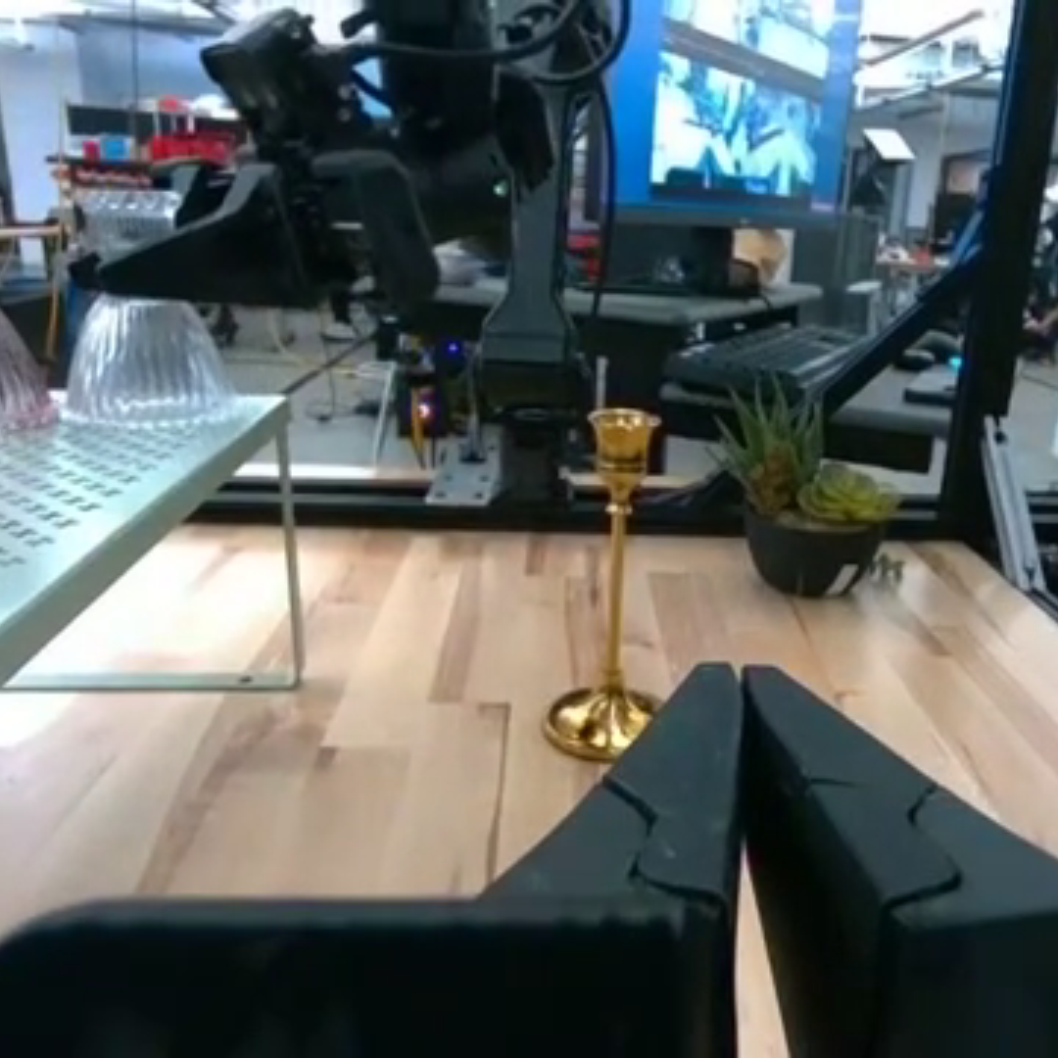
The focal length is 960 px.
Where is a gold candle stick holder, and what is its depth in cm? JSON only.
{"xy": [598, 718], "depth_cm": 42.9}
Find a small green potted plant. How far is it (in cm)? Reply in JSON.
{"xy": [818, 509], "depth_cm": 57.5}
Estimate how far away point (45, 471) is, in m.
0.287
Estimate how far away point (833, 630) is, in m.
0.547
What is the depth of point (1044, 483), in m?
0.749
